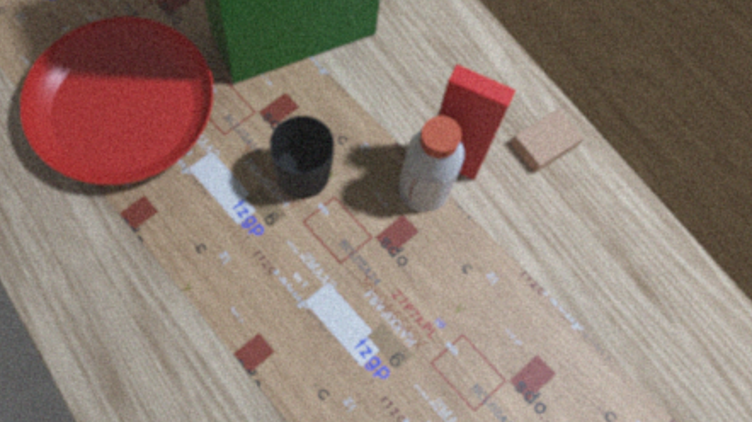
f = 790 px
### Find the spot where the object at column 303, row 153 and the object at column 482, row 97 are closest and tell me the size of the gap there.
About 83 millimetres

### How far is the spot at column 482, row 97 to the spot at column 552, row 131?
About 145 millimetres

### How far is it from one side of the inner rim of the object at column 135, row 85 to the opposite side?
About 167 millimetres

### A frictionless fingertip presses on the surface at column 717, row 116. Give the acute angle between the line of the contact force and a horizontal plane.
About 0°

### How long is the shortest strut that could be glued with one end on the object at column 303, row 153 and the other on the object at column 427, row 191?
About 58 millimetres

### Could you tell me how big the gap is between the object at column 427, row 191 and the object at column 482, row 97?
About 6 millimetres

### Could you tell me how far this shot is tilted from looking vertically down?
About 22°

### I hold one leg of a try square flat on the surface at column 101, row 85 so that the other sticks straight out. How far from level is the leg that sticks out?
About 90°

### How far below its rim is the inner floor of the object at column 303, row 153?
About 50 millimetres

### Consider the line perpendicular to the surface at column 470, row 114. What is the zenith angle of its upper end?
About 90°

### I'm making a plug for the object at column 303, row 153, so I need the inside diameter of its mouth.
About 51 millimetres

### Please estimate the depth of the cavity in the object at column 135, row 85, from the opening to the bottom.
About 20 millimetres

